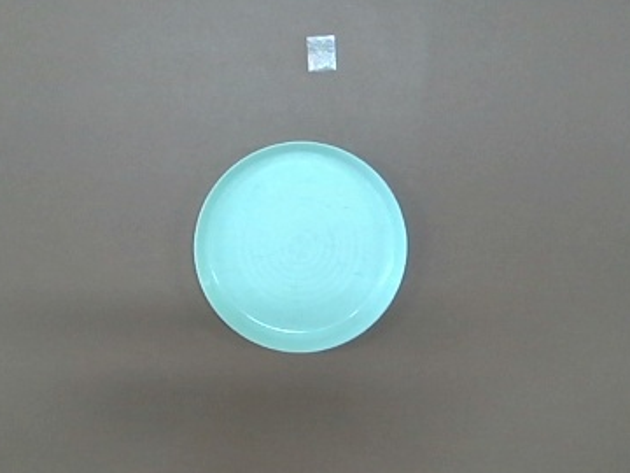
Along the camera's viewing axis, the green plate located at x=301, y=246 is 60.5 centimetres out.
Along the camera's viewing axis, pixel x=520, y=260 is 62.2 centimetres out.
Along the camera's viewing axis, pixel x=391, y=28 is 59.0 centimetres out.
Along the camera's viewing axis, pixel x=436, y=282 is 61.9 centimetres out.
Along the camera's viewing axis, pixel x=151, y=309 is 60.2 centimetres out.
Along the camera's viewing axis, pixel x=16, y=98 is 57.2 centimetres out.
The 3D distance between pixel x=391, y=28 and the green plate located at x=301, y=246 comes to 20.3 centimetres.
